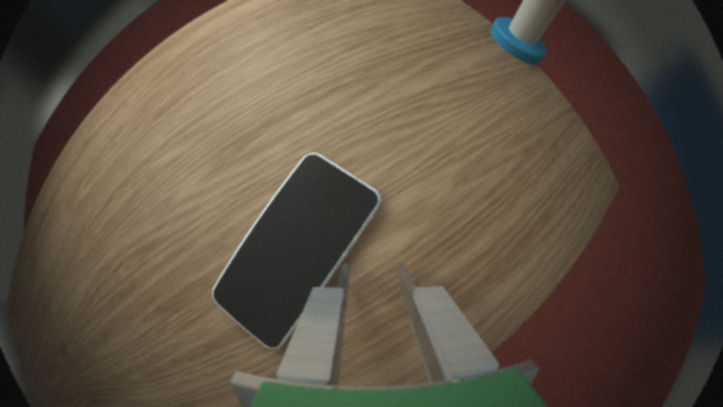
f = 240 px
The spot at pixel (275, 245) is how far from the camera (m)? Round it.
0.18

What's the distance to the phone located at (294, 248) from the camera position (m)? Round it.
0.18

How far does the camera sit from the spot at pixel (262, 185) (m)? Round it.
0.20

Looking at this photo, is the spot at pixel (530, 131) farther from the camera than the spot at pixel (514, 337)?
no

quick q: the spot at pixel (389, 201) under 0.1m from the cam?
no

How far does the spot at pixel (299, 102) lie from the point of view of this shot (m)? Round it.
0.22

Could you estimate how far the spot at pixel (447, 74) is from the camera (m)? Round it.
0.23

